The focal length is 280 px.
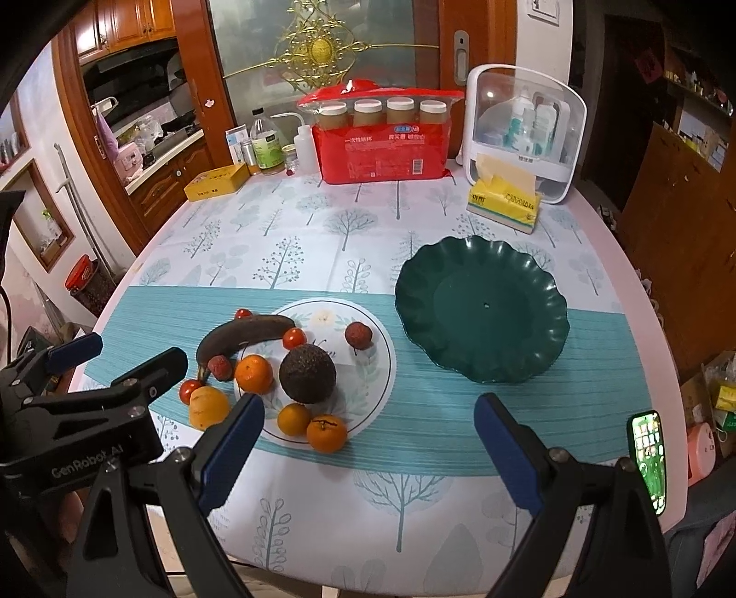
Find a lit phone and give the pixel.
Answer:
(649, 453)

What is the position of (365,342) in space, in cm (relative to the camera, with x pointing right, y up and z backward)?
(-0.4, -3.0, -32.1)

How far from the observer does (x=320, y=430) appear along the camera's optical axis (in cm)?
24.9

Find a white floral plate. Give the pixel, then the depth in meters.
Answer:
(380, 368), 0.318 meters

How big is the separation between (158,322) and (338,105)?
1.708 feet

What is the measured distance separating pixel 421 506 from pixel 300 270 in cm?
35.9

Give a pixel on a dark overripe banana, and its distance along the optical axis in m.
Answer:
[244, 335], 0.326 m

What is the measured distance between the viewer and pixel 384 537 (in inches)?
8.14

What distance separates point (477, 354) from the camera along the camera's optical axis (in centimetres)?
31.0

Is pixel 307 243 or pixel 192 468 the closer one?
pixel 192 468

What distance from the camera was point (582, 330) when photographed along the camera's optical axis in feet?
1.050

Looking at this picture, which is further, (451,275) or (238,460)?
(451,275)

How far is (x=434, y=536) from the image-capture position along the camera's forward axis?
0.667 ft

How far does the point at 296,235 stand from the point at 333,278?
140mm

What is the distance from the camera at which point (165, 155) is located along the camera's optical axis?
1.134 metres

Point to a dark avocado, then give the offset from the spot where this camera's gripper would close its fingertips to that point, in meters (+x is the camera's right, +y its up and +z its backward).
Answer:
(307,375), offset (-0.060, -0.021, -0.133)

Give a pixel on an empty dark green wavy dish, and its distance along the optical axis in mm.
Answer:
(481, 308), 349 mm

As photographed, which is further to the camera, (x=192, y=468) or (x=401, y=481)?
(x=401, y=481)

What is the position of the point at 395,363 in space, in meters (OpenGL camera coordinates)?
(0.030, -0.054, -0.321)

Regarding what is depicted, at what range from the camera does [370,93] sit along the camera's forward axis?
418 millimetres

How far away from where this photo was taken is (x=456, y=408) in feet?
0.923

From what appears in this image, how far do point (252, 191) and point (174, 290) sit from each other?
1.087ft
